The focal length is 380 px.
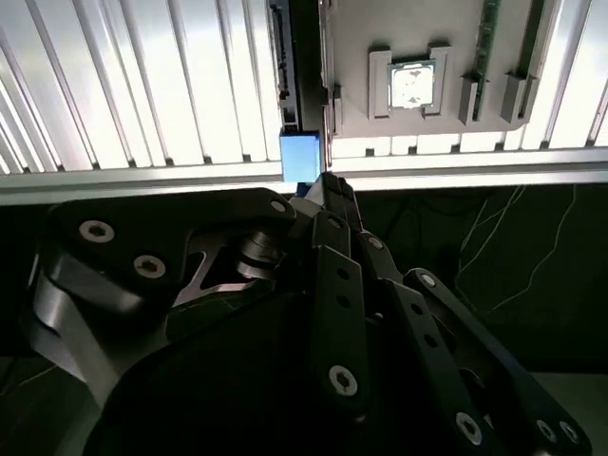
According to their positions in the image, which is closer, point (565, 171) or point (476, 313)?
point (565, 171)

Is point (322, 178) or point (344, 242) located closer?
point (344, 242)

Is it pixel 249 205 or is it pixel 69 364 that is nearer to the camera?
pixel 69 364

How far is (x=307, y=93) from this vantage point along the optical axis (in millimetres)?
182

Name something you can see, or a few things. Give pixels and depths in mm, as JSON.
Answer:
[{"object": "disk", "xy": [299, 157], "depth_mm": 196}, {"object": "tray", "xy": [351, 57], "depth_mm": 306}]

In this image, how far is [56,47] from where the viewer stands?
0.32 m

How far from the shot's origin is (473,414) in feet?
0.23

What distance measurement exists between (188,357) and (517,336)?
6.356 ft

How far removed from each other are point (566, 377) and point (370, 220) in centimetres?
126.0

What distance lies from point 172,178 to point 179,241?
1.079 feet

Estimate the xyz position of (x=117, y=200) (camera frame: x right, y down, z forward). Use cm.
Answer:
(-4.1, -0.6, 8.3)

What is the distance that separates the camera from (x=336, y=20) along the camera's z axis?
29.3 centimetres

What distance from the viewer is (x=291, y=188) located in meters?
0.38

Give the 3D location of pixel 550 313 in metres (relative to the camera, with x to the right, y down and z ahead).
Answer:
(1.051, 0.368, 1.577)

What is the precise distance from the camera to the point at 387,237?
139.8cm

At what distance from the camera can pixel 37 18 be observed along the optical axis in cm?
31.3

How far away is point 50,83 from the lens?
34.1 cm

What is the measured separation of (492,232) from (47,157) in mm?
1387
